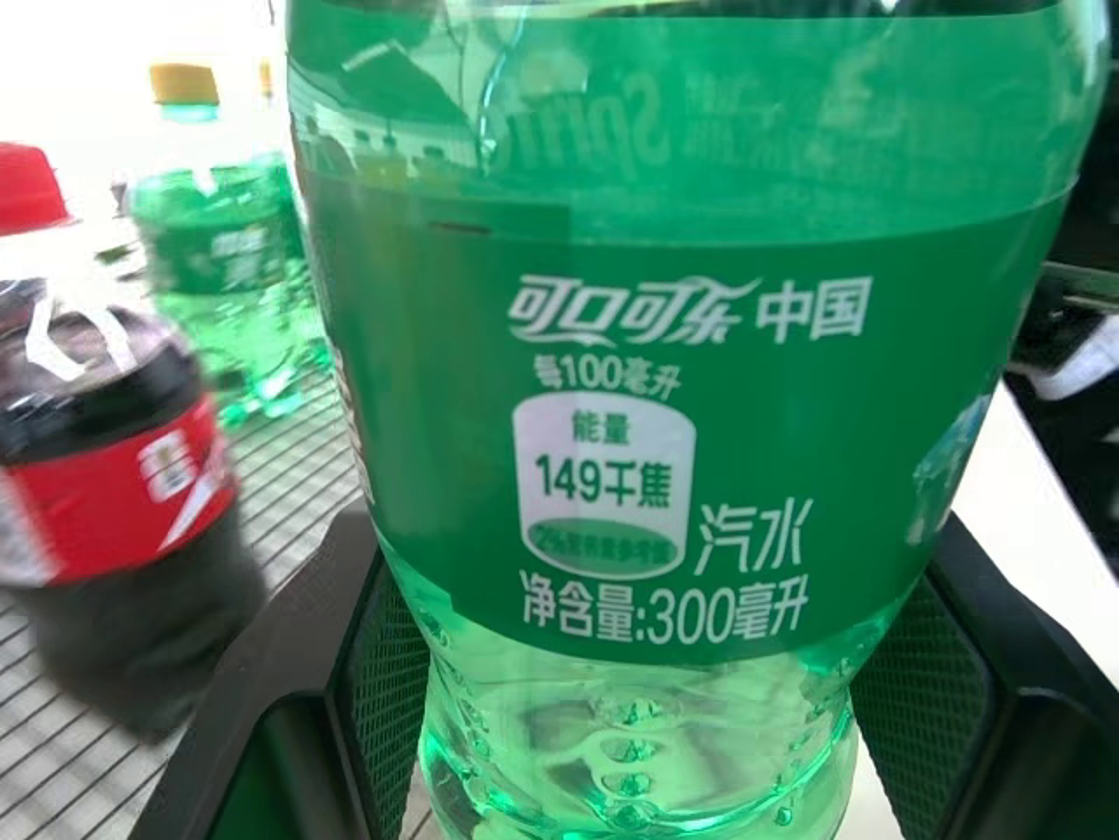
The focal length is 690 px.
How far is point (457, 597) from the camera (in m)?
0.061
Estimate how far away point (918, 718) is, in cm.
6.8
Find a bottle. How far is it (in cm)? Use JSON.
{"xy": [207, 214], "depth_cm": 28.7}
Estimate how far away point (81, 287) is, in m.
0.160
